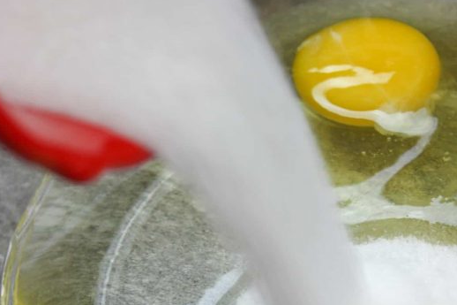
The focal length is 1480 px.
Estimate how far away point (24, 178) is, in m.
0.392
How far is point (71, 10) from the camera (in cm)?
31.1
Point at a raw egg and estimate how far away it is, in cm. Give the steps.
Position in the image: (369, 74)
Endpoints: (295, 58), (434, 88)
Size in the image = √((434 - 295)² + (88 - 58)²) = 142 px
Actual size ≈ 3.9 cm
Depth = focal length × actual size / size in the image = 1480 × 3.9 / 142 = 40.6 cm
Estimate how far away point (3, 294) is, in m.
0.365
